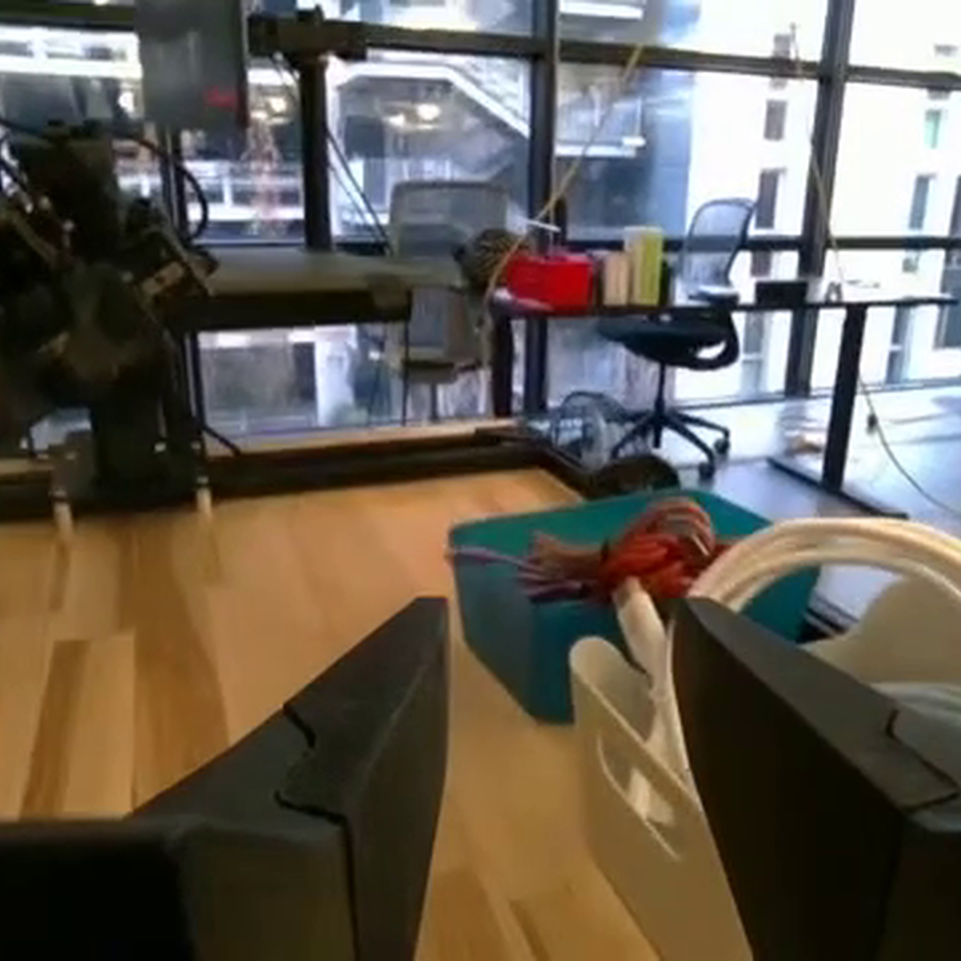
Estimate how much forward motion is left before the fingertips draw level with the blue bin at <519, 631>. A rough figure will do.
0.27 m
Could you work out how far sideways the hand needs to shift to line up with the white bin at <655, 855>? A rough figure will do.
Right by 0.04 m
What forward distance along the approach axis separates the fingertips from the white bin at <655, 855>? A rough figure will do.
0.13 m
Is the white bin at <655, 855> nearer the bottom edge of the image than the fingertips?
Yes
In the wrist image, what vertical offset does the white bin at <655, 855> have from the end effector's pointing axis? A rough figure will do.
Down by 0.16 m
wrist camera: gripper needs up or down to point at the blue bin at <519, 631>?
Down
